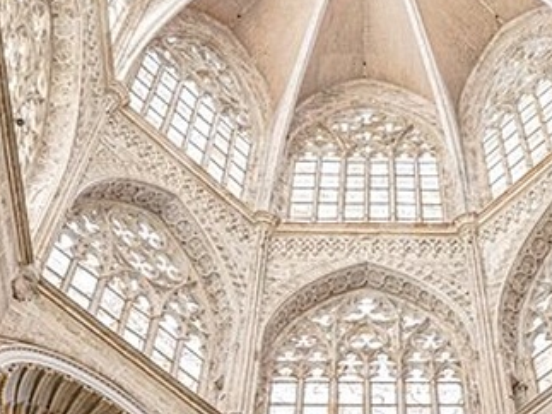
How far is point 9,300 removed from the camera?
16038 millimetres

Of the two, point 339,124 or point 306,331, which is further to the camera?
point 339,124

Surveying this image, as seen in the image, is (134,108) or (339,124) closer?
(134,108)

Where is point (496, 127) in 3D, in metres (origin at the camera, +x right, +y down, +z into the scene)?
(3.91, -1.41, 23.24)

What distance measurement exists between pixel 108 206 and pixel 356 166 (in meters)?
5.40

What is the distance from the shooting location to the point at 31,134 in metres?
17.6

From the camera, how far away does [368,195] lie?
74.6ft

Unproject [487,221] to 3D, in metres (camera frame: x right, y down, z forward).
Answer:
(3.39, 0.23, 21.02)

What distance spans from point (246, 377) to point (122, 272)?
7.91ft

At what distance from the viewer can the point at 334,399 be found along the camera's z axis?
61.7 feet

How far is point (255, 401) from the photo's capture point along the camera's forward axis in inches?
727

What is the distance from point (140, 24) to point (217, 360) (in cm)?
616

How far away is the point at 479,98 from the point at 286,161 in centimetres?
385

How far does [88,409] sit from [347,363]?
430 centimetres

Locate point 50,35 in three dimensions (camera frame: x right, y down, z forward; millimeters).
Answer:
(-3084, -2359, 18377)

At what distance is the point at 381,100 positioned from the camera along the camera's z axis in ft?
82.9

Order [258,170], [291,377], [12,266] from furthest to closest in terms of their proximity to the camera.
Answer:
[258,170]
[291,377]
[12,266]

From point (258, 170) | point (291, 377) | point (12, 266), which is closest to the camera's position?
point (12, 266)

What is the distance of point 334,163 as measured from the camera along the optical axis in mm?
23662

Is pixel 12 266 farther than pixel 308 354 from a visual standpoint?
No

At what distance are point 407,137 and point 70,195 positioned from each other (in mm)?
8221

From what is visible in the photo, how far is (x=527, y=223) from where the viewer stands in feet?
66.2

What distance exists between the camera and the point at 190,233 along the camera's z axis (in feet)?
67.7
